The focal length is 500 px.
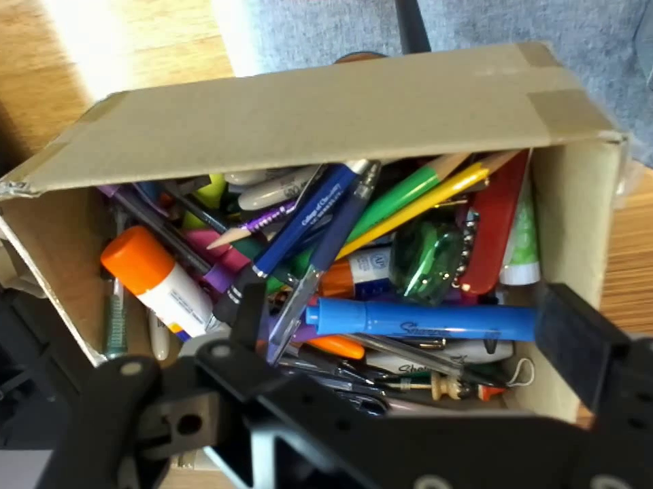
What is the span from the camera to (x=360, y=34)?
0.71 metres

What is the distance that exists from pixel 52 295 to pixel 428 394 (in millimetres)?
220

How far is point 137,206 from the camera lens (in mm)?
244

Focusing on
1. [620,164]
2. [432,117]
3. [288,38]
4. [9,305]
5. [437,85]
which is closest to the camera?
[620,164]

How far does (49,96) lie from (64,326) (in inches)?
25.62

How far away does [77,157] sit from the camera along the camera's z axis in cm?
20.7

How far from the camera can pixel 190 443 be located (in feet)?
0.37

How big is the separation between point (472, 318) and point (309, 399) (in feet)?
0.56

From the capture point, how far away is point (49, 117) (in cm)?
135.4

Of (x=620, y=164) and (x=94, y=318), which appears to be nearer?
(x=620, y=164)

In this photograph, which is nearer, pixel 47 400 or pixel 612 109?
pixel 612 109

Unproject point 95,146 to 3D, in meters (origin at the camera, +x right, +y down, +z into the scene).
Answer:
(-0.100, -0.043, 0.214)

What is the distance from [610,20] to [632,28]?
1.26 inches

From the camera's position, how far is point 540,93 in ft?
0.59

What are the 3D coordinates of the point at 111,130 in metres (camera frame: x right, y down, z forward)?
(-0.099, -0.053, 0.227)

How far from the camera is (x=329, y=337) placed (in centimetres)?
27.7

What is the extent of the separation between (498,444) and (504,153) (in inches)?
5.24

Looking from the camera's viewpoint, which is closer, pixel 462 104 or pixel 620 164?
pixel 620 164

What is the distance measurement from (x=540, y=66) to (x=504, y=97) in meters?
0.03

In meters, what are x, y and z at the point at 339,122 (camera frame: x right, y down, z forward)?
(0.005, -0.046, 0.189)

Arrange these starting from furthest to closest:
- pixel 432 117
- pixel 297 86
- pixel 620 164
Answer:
pixel 297 86 > pixel 432 117 > pixel 620 164

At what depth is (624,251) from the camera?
0.30 metres

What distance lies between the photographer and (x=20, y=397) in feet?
4.76
